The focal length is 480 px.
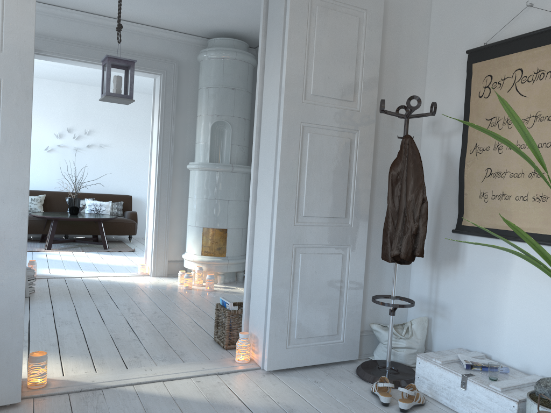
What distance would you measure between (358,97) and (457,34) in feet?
2.60

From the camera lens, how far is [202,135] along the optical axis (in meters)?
5.34

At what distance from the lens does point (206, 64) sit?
5.29 m

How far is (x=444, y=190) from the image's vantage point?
3.12 metres

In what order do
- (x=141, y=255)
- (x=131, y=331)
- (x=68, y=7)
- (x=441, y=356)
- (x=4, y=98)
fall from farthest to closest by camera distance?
(x=141, y=255)
(x=68, y=7)
(x=131, y=331)
(x=441, y=356)
(x=4, y=98)

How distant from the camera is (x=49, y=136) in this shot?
337 inches

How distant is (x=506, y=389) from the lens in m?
2.25

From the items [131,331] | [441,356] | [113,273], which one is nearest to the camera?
[441,356]

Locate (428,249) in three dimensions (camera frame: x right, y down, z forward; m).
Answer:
(1.03, 0.23, 3.23)

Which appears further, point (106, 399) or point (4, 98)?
point (106, 399)

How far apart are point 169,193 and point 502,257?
12.5 ft

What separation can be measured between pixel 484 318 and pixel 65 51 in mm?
4629

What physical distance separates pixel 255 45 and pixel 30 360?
4473mm

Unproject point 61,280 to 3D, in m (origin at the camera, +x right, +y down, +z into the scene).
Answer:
(-2.26, 0.69, 5.03)

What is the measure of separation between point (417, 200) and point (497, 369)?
0.95 m

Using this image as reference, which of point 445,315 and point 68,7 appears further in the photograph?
point 68,7

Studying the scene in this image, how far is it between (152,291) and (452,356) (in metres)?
3.06

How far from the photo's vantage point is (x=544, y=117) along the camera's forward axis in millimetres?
2492

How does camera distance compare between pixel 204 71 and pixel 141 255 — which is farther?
pixel 141 255

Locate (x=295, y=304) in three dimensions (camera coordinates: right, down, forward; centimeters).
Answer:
(12, 53, 286)

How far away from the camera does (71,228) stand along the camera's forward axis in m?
7.91

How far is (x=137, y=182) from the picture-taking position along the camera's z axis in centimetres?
931

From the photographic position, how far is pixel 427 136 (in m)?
3.27
